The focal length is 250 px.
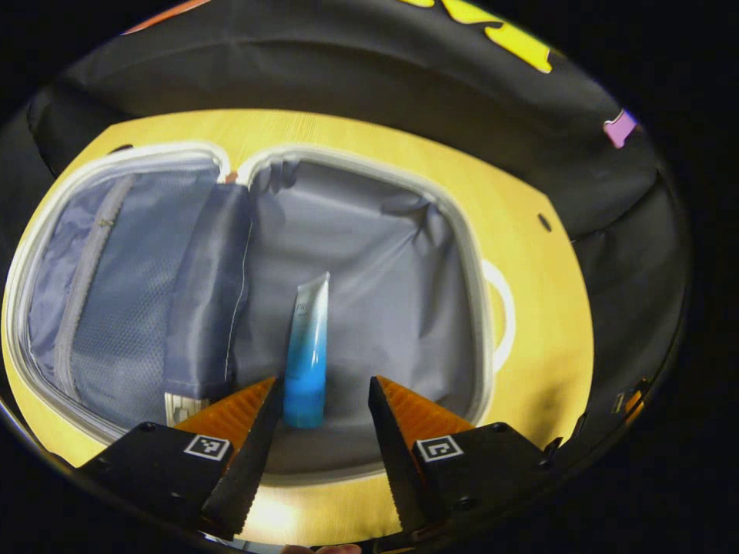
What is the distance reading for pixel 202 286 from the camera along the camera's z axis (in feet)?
0.381

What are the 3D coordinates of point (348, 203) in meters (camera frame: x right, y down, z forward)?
(-0.021, -0.090, 0.251)

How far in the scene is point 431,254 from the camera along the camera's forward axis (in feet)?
0.814

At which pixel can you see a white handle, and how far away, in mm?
[503, 312], 300 mm

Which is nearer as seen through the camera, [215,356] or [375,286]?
[215,356]

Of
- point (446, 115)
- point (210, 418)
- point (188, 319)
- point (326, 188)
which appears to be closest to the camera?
point (210, 418)

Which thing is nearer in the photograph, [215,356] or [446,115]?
[215,356]

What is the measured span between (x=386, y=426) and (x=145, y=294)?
17.7 cm

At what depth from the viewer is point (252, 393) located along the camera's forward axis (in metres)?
0.111

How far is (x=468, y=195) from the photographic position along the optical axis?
1.244ft

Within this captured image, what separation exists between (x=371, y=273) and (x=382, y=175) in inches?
4.41

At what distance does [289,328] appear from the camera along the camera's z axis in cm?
18.3

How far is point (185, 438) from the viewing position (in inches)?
1.99

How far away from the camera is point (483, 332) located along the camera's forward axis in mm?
178

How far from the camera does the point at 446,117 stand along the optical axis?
13.75 inches

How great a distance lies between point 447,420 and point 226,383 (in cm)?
12.6

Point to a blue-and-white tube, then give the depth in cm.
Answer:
(309, 347), 15.3 cm

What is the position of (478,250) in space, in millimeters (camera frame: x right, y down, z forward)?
(101, -27, 209)

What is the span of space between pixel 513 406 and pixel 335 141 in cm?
50.9

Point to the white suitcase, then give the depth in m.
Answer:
[466, 253], 0.213 m

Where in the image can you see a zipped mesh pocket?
(122, 300)
